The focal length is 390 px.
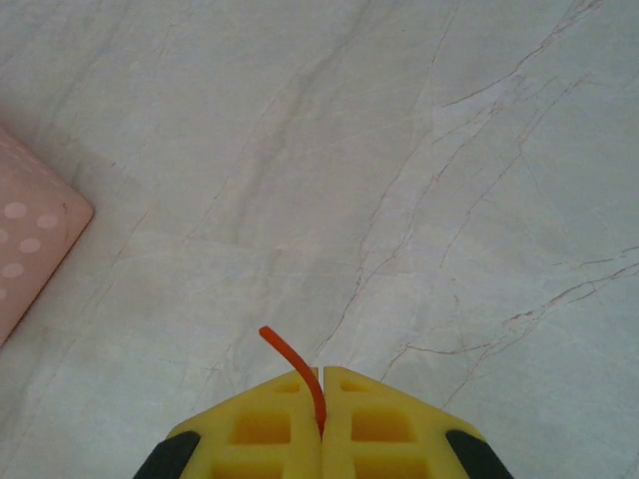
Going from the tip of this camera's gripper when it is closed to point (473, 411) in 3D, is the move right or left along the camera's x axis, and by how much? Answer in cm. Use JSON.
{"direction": "right", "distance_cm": 4.9}

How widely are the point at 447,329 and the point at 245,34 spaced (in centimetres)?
18.3

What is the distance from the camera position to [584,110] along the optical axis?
5.45 inches

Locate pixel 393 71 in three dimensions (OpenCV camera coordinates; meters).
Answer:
(0.035, -0.075, 0.172)

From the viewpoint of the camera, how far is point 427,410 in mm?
70

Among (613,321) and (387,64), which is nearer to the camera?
(613,321)

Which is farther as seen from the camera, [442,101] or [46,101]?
[46,101]

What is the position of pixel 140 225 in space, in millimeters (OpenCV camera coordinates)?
(-90, -8, 201)

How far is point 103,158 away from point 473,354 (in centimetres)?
21.8

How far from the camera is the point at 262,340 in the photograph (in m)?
0.158

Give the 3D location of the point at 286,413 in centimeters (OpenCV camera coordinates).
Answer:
(-0.5, 3.1, 7.1)

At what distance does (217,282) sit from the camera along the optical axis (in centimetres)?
17.4

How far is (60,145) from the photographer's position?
24.5cm

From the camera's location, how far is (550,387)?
0.392ft

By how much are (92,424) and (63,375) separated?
1.25 inches

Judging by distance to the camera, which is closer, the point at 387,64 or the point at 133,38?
the point at 387,64

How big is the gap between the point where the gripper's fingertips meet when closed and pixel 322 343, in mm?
57

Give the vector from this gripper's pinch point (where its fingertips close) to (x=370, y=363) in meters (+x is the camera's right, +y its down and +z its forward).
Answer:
(0.019, 0.009, 0.048)

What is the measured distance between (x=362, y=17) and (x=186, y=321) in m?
0.164

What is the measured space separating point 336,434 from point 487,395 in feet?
0.271

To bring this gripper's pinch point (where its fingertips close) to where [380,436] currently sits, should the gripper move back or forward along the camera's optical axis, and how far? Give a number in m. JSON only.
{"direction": "back", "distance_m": 0.019}

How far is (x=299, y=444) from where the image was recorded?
61 millimetres

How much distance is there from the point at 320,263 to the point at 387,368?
47 mm

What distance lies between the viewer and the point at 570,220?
0.130m

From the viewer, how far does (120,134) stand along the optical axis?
0.743 feet

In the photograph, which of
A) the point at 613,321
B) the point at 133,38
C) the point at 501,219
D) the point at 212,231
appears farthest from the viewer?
the point at 133,38

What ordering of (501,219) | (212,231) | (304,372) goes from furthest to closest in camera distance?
(212,231) → (501,219) → (304,372)
